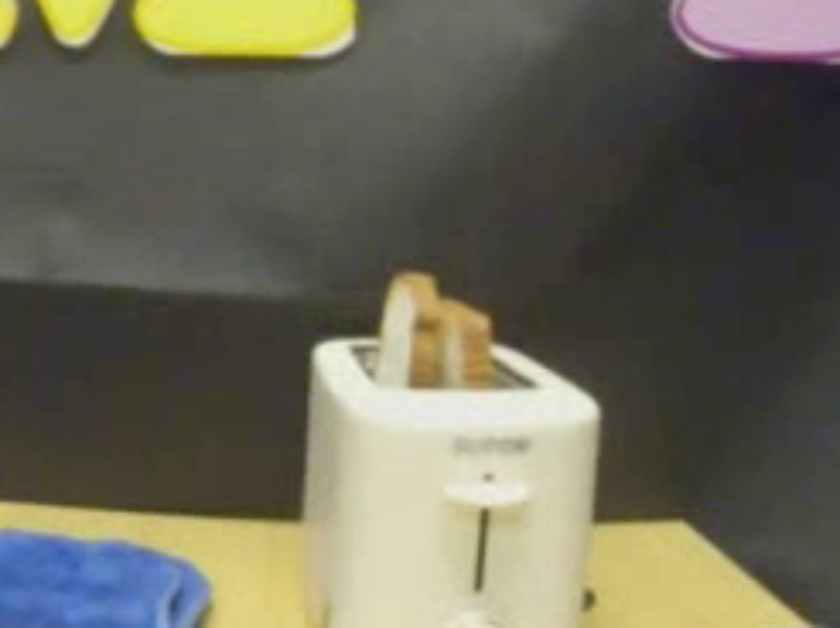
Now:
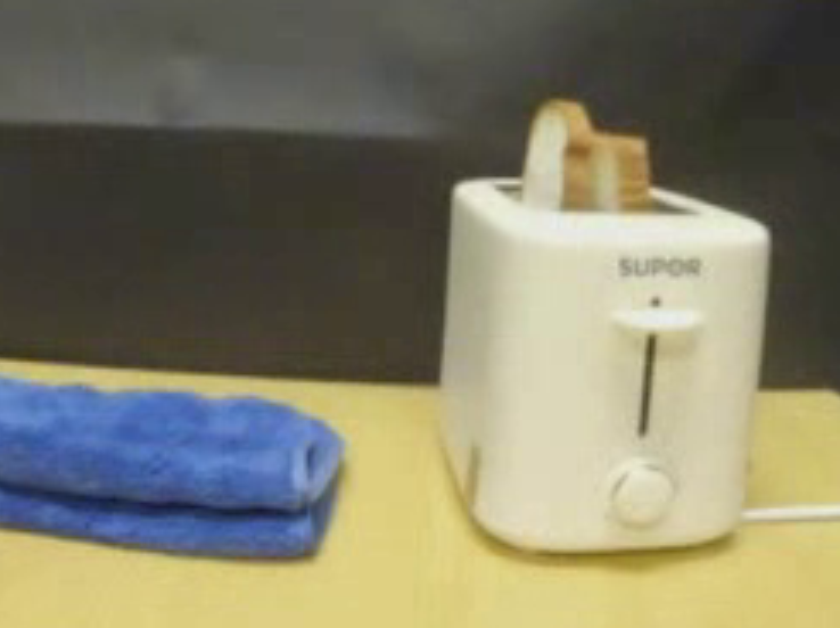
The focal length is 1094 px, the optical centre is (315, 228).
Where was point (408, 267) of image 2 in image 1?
[274, 409]
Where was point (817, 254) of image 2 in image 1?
[663, 401]
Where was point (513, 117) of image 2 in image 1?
[370, 284]
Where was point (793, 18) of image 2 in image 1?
[645, 177]
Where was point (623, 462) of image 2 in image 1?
[459, 616]
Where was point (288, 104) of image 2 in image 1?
[158, 256]
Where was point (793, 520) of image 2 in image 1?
out of view
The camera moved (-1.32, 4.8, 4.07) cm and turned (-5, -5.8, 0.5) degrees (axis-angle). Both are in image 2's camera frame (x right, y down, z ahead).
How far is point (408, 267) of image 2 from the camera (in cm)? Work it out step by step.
Same point in image 1: (274, 409)
Lens distortion: too large to triangulate
Estimated depth ≈ 69.5 cm
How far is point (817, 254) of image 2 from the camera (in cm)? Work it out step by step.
Same point in image 1: (663, 401)
Lens distortion: too large to triangulate
Estimated depth ≈ 65.6 cm
